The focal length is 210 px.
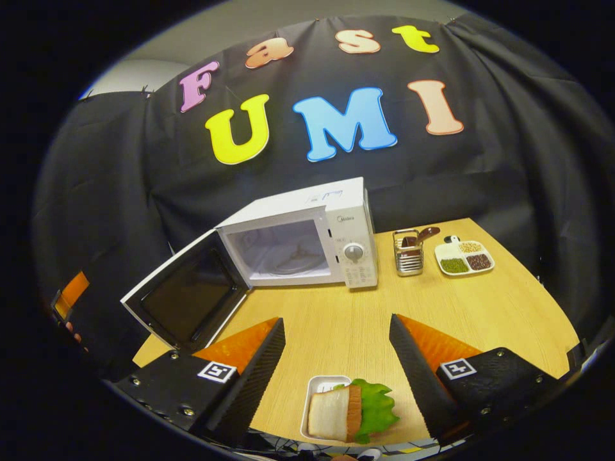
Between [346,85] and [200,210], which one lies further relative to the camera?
[200,210]

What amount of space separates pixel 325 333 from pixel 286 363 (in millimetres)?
112

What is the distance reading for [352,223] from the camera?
41.6 cm

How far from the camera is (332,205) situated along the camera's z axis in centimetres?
43.1

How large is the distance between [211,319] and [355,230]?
0.429m

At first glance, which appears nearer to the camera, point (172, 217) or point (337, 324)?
point (337, 324)

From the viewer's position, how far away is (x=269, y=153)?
0.761 metres

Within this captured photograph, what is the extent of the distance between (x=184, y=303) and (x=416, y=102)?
1.026 metres

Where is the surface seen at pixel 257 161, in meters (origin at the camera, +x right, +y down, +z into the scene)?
(-0.212, -0.319, 0.778)

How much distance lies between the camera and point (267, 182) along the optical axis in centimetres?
80.5

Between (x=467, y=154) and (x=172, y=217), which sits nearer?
(x=467, y=154)

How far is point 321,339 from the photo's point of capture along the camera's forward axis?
1.195ft

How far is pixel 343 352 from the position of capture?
0.318 metres

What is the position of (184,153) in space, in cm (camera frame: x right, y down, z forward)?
(-61.9, -42.5, 81.8)

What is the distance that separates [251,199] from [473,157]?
0.946 metres

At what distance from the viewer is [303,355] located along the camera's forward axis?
1.102 feet

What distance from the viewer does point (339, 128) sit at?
679 mm
